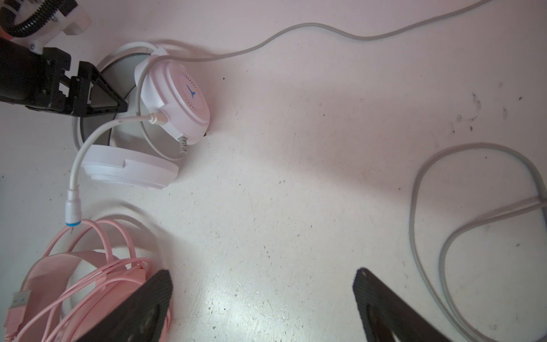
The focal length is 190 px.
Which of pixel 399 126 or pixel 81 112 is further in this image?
pixel 81 112

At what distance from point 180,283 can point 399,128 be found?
325 mm

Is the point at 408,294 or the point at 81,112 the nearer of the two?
the point at 408,294

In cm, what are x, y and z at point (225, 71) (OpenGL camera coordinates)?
(-5.6, 14.0, -29.0)

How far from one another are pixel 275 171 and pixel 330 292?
0.143 meters

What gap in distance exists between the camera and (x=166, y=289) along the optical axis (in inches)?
3.43

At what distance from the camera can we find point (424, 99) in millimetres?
223

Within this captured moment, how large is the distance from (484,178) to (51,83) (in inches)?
18.77

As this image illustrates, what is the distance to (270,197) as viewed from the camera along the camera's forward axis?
0.243 metres

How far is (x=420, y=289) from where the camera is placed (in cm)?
19.4

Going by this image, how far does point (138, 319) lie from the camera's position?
0.067m

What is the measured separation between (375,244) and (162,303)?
21.0 centimetres

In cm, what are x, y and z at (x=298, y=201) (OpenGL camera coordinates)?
(4.4, -3.6, -23.5)

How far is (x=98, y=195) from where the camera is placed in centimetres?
30.5

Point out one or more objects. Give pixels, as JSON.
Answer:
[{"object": "white stalk", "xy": [73, 207]}]

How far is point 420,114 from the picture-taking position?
221 millimetres

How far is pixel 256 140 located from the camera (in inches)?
10.26

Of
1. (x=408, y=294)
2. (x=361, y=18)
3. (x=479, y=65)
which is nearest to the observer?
(x=408, y=294)
